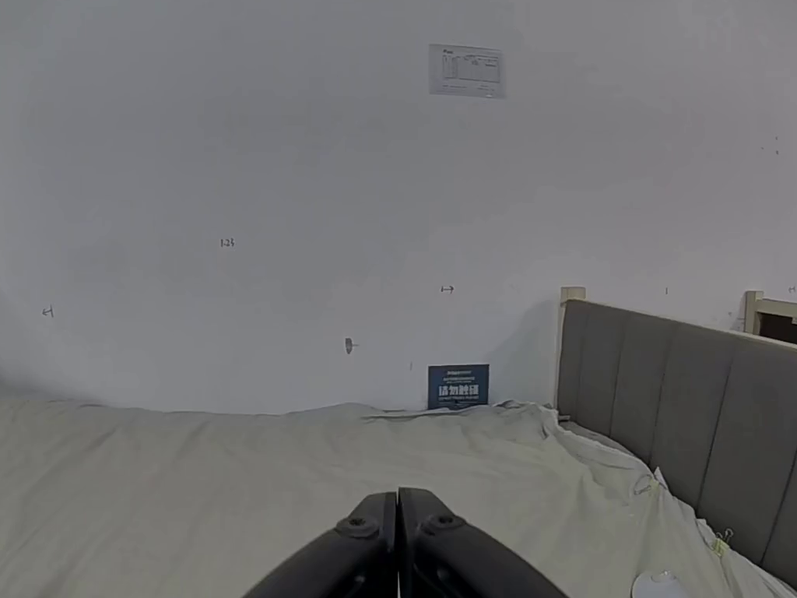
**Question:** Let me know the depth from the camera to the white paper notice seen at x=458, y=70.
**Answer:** 45.5 inches

